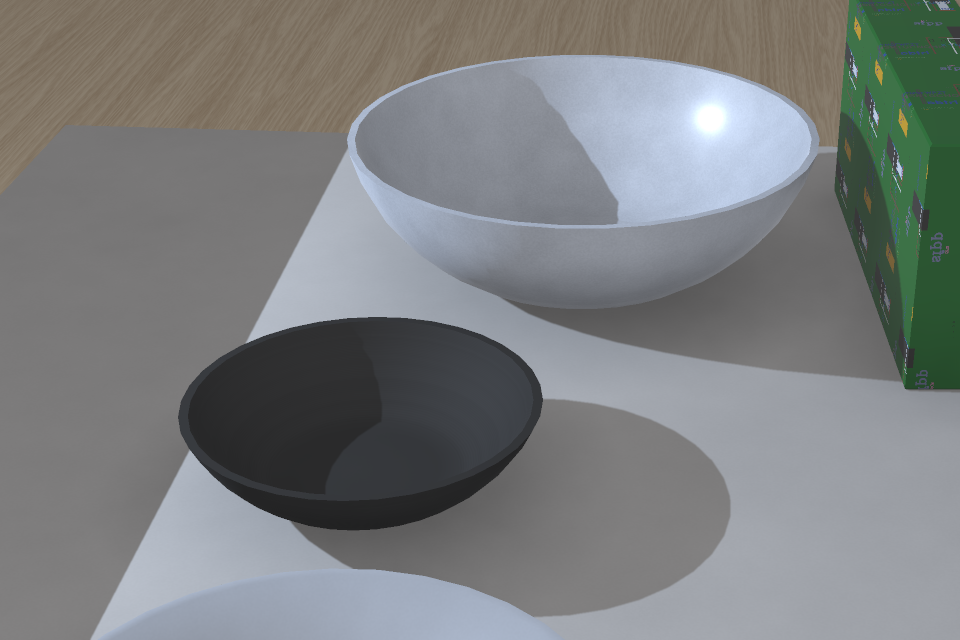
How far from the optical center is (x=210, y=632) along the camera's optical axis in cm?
46.6

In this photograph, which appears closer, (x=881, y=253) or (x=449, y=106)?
(x=881, y=253)

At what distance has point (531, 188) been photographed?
0.74 meters

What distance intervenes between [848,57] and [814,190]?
0.07 meters

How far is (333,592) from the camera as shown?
476 mm

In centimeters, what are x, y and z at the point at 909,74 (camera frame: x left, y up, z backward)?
(-15.2, 8.7, -62.1)

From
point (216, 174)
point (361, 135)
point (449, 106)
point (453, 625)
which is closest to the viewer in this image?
point (453, 625)

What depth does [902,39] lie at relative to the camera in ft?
2.15

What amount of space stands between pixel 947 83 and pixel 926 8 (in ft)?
0.28

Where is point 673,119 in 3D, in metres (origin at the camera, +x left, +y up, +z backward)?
(-0.082, 0.085, -0.741)

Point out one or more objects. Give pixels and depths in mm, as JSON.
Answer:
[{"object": "bowl", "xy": [583, 173], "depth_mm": 746}]

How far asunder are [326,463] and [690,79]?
26.7 cm

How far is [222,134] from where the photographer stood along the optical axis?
0.83 meters

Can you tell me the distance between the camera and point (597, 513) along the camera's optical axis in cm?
54.1

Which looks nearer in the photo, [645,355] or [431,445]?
[431,445]

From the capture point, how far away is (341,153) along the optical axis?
2.651ft

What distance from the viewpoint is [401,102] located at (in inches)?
28.24

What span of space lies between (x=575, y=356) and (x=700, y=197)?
0.12 m
